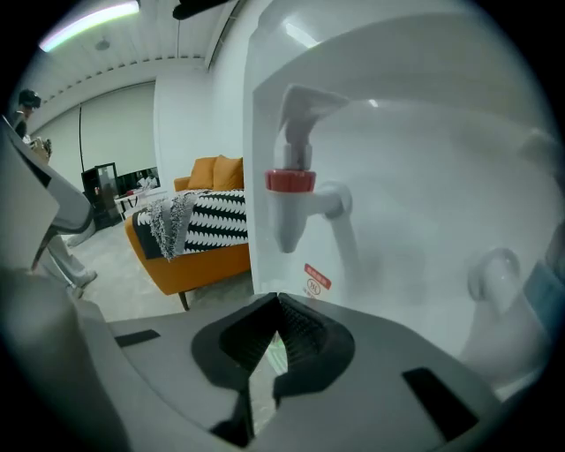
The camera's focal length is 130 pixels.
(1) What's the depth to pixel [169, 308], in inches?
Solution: 22 inches
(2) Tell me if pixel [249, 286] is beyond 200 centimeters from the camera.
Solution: No
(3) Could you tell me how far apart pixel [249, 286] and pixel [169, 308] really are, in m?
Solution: 0.50 meters
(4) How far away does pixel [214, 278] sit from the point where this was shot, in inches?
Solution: 23 inches
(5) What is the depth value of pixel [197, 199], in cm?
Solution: 43 centimeters
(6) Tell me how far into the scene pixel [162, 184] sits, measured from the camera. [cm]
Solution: 193 centimeters
